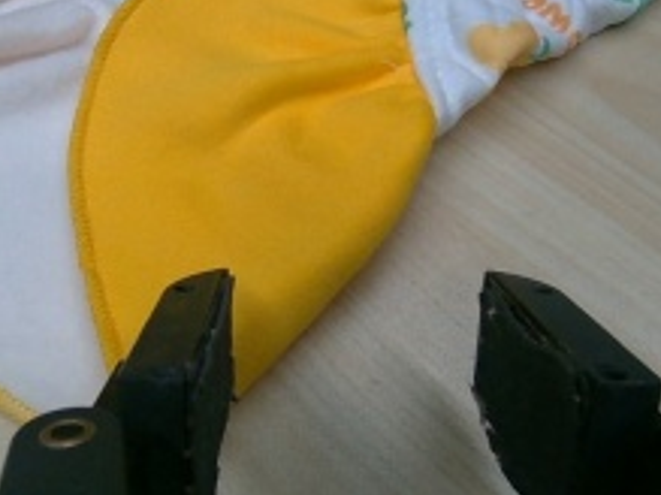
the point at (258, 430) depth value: 11.5 cm
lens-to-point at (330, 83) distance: 14.8 cm
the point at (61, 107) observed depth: 15.2 cm
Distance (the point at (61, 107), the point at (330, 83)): 6.3 cm
